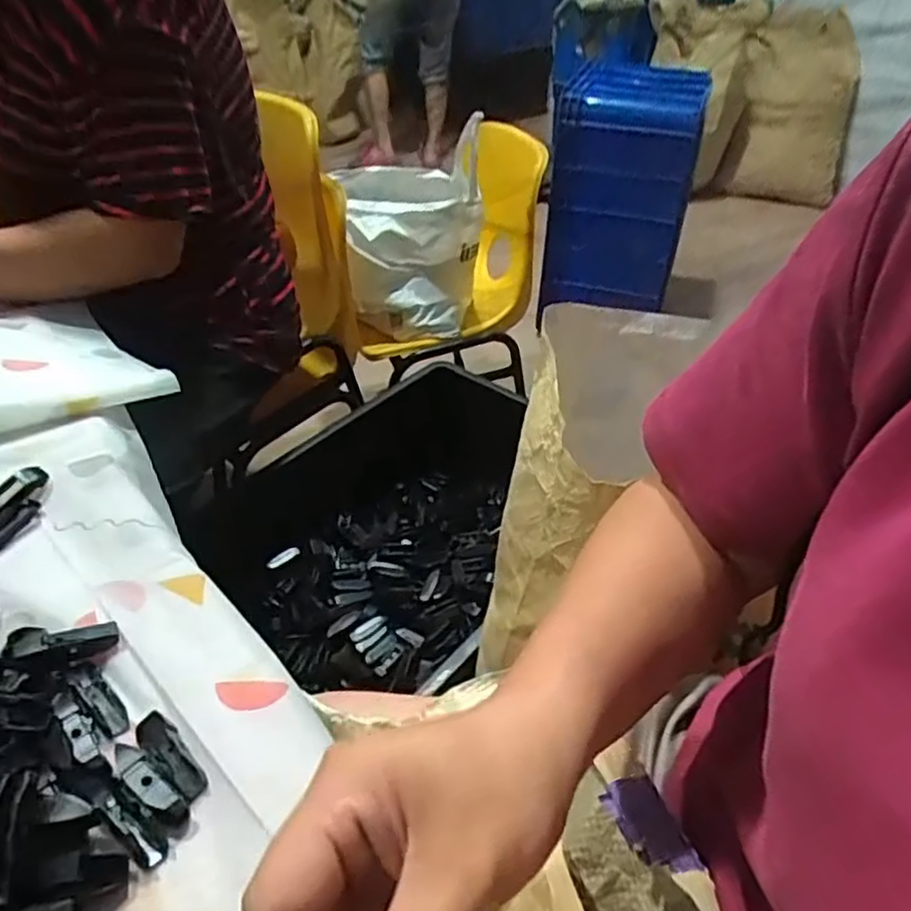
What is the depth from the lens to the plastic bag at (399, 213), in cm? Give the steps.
Opposite edges: (480, 112), (396, 340)
Actual size across the line of sight ≈ 42.6 cm
Apparent size = √((480 − 396)² + (340 − 112)²) = 243 px
Focal length ≈ 700 px
Depth = focal length × actual size ÷ apparent size = 700 × 42.6 ÷ 243 = 122.7 cm
